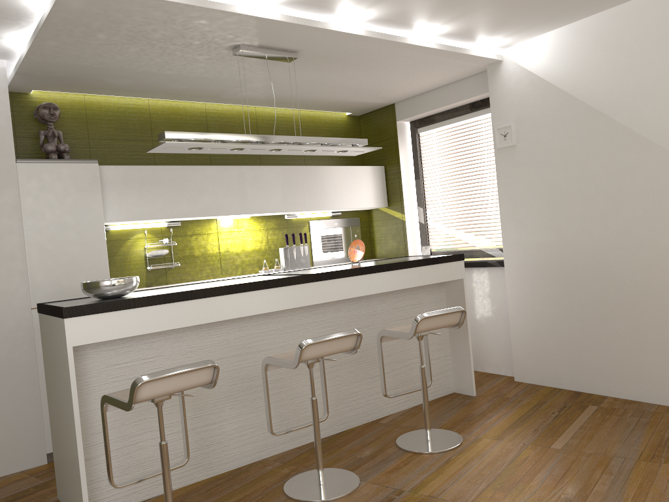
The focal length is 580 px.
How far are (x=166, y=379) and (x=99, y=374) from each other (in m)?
0.83

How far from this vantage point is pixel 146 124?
4.94m

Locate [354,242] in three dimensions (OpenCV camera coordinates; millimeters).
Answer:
(158, -70, 4602)

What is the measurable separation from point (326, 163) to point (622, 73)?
2.95m

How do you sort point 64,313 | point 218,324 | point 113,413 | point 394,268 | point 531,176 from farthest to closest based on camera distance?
point 531,176
point 394,268
point 218,324
point 113,413
point 64,313

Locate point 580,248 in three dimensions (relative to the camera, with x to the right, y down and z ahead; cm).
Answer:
(184, -2, 434)

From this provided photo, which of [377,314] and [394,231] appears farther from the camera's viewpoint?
[394,231]

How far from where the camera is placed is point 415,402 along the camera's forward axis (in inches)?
177

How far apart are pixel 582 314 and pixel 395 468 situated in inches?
79.0

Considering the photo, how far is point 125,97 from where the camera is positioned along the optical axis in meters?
4.85

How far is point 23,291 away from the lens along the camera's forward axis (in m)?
3.91

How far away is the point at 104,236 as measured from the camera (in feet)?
13.9

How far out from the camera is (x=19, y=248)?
3.91 meters

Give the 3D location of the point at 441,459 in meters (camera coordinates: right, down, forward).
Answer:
(0.63, 1.22, 3.39)

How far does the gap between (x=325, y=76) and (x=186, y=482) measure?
317 centimetres

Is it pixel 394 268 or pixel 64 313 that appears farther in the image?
pixel 394 268

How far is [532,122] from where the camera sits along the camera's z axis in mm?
4574

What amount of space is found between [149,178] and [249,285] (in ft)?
5.61

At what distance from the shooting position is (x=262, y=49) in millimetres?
3881

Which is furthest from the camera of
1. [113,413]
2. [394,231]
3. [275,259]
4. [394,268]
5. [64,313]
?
[394,231]

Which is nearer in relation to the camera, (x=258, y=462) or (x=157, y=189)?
(x=258, y=462)

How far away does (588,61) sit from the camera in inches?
164

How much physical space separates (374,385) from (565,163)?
2.20 meters
